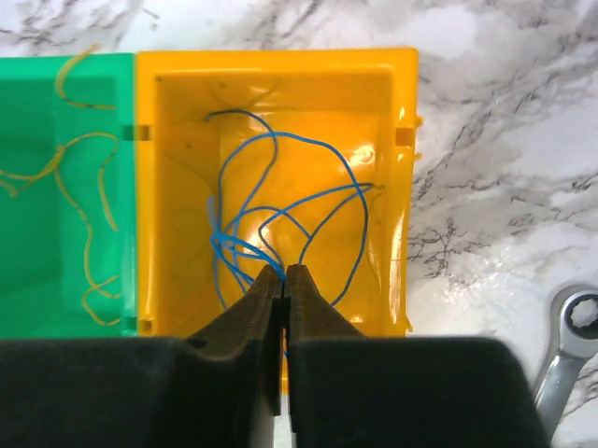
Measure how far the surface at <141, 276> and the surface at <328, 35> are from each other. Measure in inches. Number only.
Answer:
6.8
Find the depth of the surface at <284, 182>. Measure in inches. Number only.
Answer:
9.0
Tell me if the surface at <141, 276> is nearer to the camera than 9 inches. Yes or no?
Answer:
Yes.
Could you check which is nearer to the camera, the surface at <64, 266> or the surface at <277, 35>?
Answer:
surface at <277, 35>
